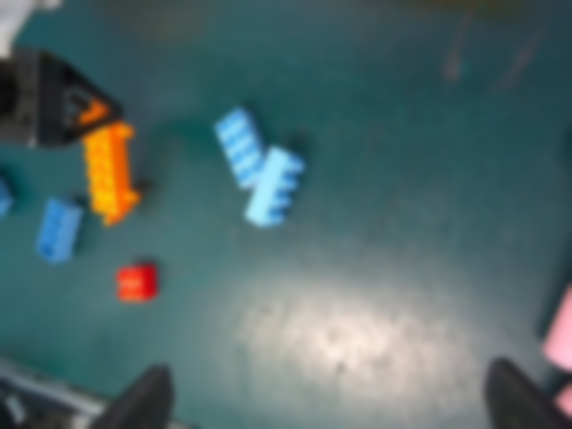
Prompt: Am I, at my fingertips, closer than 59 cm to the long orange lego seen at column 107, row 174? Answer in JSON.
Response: {"answer": true}

